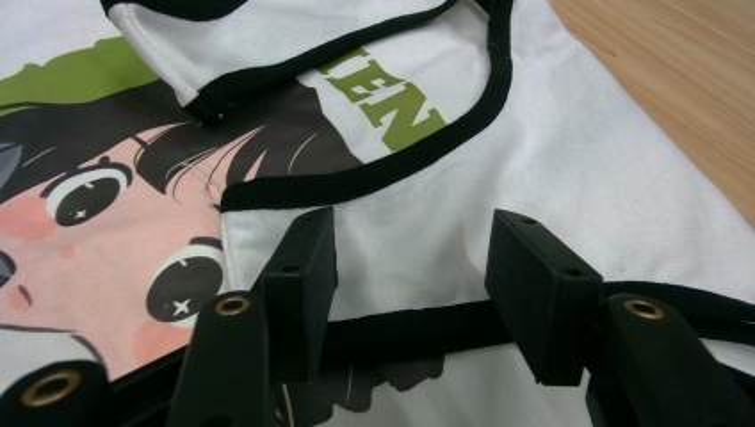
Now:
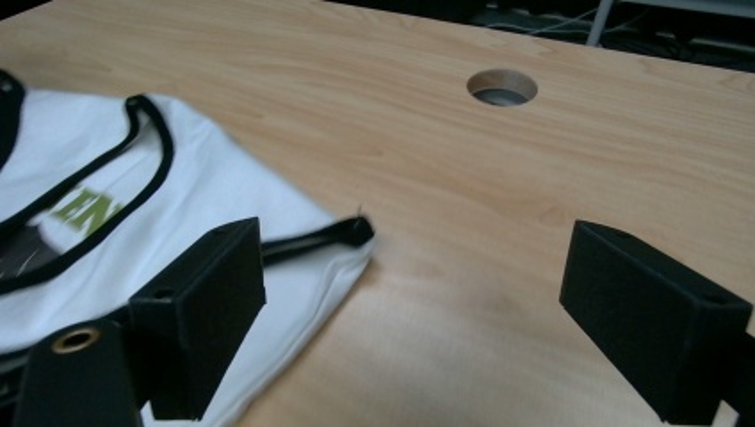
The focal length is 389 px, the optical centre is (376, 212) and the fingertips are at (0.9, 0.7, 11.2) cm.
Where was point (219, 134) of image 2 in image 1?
[594, 61]
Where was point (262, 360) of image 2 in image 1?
out of view
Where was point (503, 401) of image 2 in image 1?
out of view
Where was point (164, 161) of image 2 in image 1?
[498, 68]
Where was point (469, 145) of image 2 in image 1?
out of view
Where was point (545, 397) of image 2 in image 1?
out of view
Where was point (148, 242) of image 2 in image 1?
[495, 197]
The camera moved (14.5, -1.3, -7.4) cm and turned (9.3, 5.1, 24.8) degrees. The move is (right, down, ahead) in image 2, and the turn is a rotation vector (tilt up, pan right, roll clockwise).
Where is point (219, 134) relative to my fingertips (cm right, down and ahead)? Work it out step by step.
In image 1: (594, 61)
Lens distortion: small
Corrected for the turn = (594, 61) rotated by (-9.3, -5.1, -24.8) degrees = (478, 70)
Disparity in x = 478 − 219 = 259 px
Pixels from centre = 478 − 376 = 102 px
Depth = (focal length × move right − pixels from centre × move ahead) ÷ disparity = (389 × 14.5 − 102 × (-7.4)) ÷ 259 = (5640.5 − (-754.8)) ÷ 259 = 6395.3 ÷ 259 = 24.7 cm
Right of the camera = (x − centre x) × depth ÷ focal length = (219 − 376) × 24.7 ÷ 389 = -10.0 cm
Down from the camera = (y − centre y) × depth ÷ focal length = (134 − 212) × 24.7 ÷ 389 = -5.0 cm
From the fingertips = (right, down, depth) − fingertips = (-10.0, -5.0, 24.7) − (0.9, 0.7, 11.2) = (-10.9, -5.7, 13.5) cm
Would the fingertips close on that exact spot? no
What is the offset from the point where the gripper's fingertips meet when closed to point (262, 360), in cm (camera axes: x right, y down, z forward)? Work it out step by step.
In image 1: out of view, so can't triangulate
Depth by eye ≈ 15.6 cm
Right of the camera = (x − centre x) × depth ÷ focal length = (262 − 376) × 15.6 ÷ 389 = -4.6 cm
Down from the camera = (y − centre y) × depth ÷ focal length = (360 − 212) × 15.6 ÷ 389 = 5.9 cm
From the fingertips = (right, down, depth) − fingertips = (-4.6, 5.9, 15.6) − (0.9, 0.7, 11.2) = (-5.5, 5.2, 4.4) cm
Would the fingertips close on that exact spot? no
